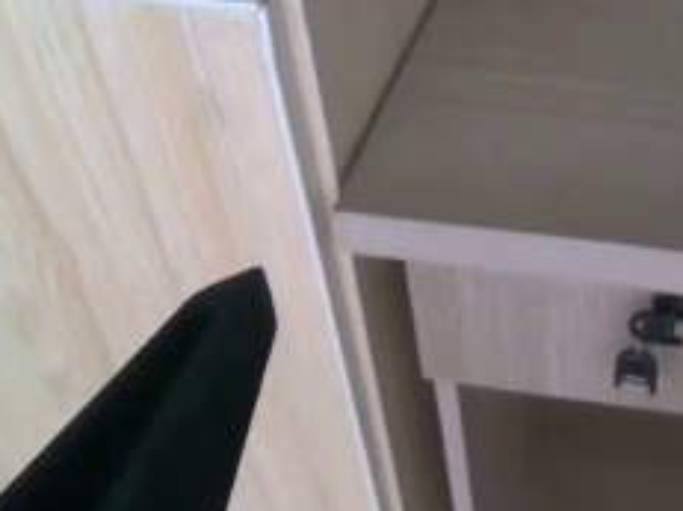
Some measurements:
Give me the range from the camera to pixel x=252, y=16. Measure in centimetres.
43.2
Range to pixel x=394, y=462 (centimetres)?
66.1
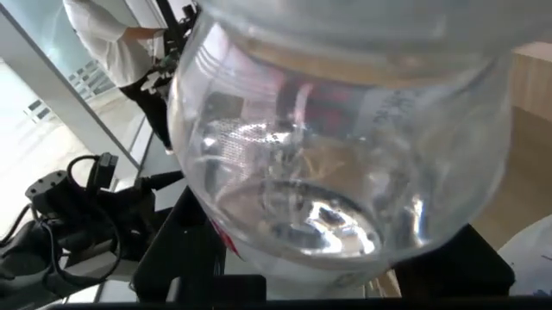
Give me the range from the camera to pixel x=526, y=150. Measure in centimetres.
53.6
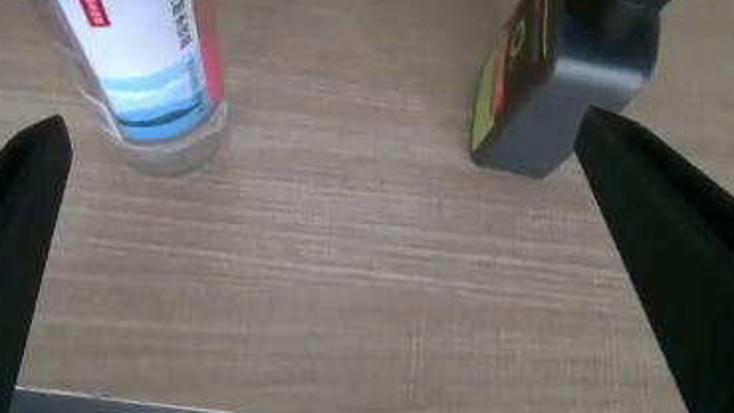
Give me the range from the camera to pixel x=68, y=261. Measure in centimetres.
27.4
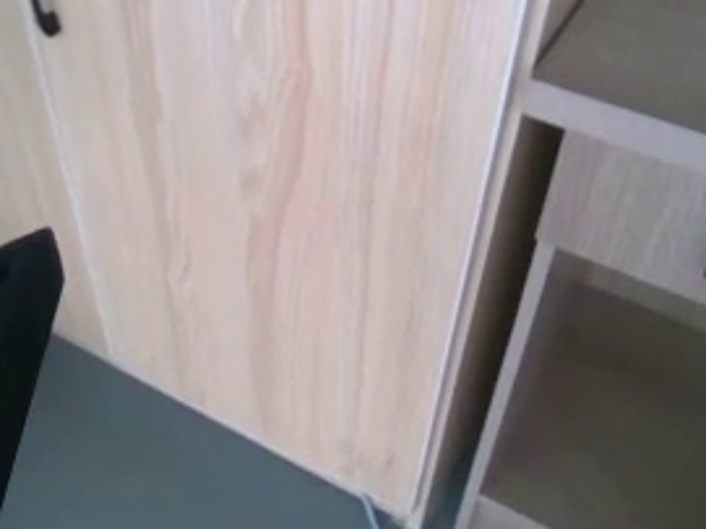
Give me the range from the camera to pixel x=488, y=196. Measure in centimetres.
63.4
